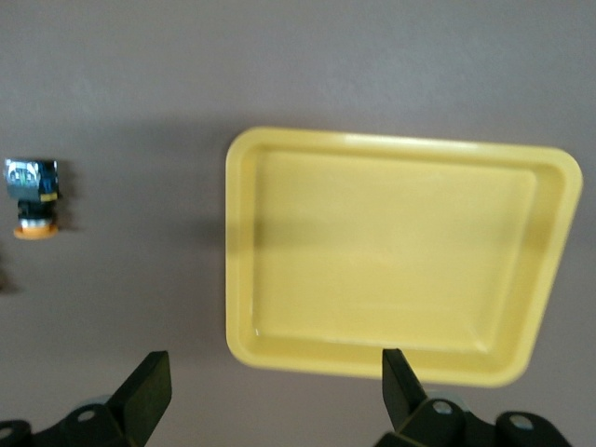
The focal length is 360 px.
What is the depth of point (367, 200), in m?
0.373
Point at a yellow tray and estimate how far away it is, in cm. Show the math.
Pixel: (558, 242)
Edges: (226, 246), (556, 269)
Apparent span = √((556 - 226)² + (269 - 246)²) = 331 px
Physical span ≈ 33.1 cm
Depth = focal length × physical span / apparent span = 360 × 33.1 / 331 = 36.0 cm
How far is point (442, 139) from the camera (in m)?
0.348
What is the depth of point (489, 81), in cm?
33.1
